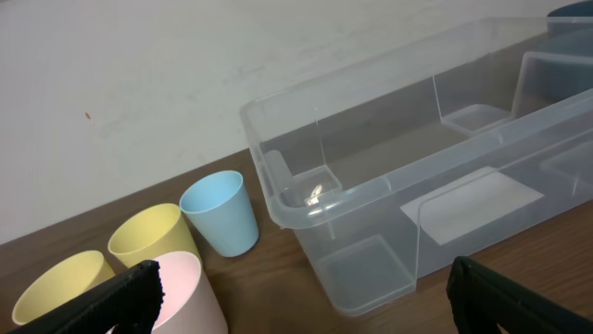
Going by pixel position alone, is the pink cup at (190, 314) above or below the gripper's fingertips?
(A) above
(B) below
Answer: B
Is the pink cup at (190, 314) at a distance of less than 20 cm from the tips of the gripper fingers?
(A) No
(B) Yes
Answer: B
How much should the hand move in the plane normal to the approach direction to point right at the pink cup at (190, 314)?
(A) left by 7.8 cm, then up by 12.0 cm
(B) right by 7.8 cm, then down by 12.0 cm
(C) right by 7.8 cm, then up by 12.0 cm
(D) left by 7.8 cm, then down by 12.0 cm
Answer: D
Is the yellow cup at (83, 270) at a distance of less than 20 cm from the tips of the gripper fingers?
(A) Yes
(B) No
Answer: B
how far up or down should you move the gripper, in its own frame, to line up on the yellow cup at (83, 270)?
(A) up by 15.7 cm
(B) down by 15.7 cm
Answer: B
